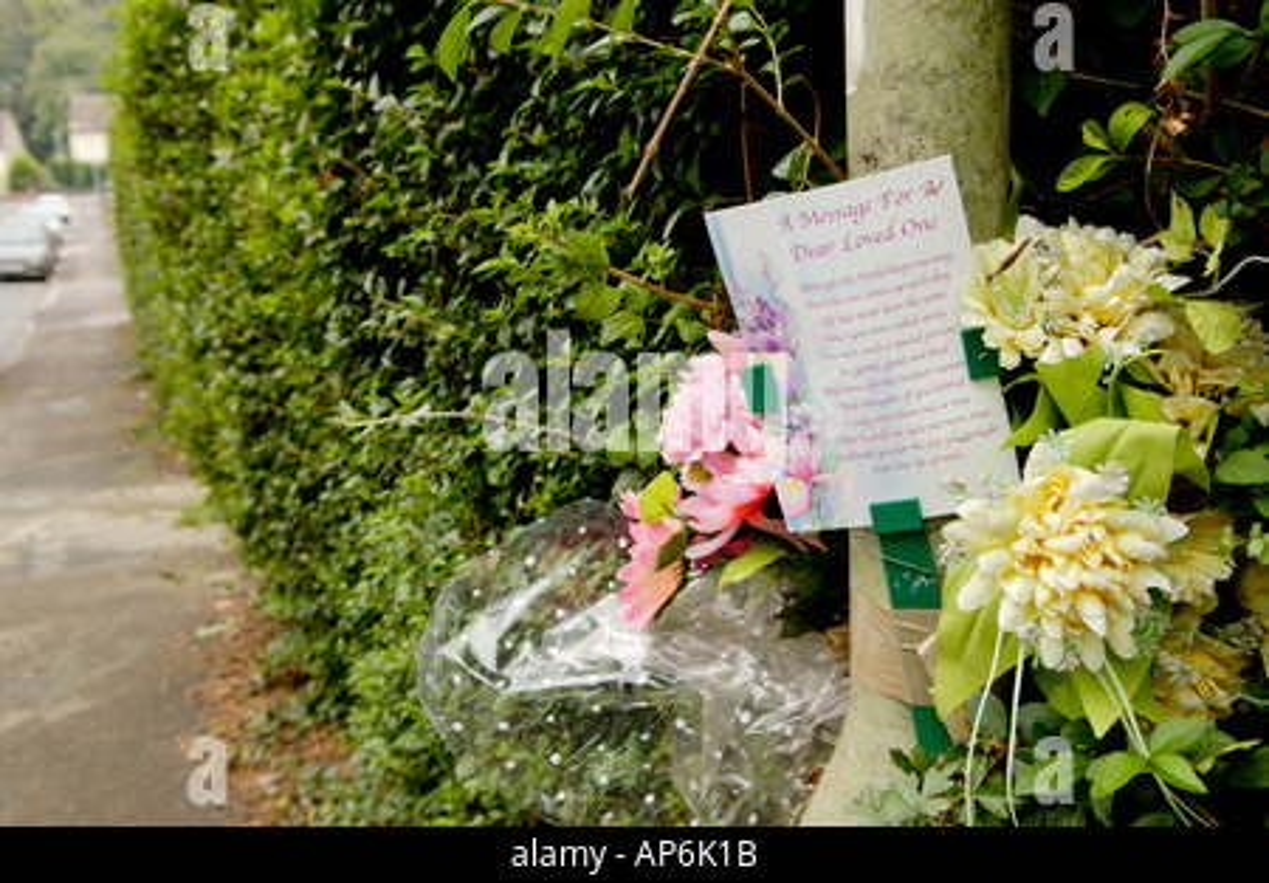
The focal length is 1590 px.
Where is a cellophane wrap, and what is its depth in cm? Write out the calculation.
Pixel: (621, 689)
Opposite edges: (430, 633), (830, 746)
Apparent size = sqrt((830 - 430)^2 + (746 - 633)^2) = 416 px
Real size ≈ 24.7 cm
Depth = focal length * real size / apparent size = 1590 * 24.7 / 416 = 94.4 cm
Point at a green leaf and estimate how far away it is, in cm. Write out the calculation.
Pixel: (968, 647)
Opposite edges: (960, 706), (971, 571)
Apparent size = sqrt((971 - 960)^2 + (706 - 571)^2) = 135 px
Real size ≈ 5.9 cm
Depth = focal length * real size / apparent size = 1590 * 5.9 / 135 = 69.5 cm
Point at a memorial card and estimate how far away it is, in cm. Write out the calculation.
Pixel: (867, 342)
Opposite edges: (827, 187), (926, 517)
Apparent size = sqrt((926 - 827)^2 + (517 - 187)^2) = 345 px
Real size ≈ 16.0 cm
Depth = focal length * real size / apparent size = 1590 * 16.0 / 345 = 73.7 cm
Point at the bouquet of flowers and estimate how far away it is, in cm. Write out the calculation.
Pixel: (731, 497)
Opposite edges: (712, 334), (791, 633)
Apparent size = sqrt((791 - 712)^2 + (633 - 334)^2) = 309 px
Real size ≈ 15.5 cm
Depth = focal length * real size / apparent size = 1590 * 15.5 / 309 = 79.8 cm
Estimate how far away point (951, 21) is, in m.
0.707
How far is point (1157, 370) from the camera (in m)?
0.698
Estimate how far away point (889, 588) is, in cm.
74.9
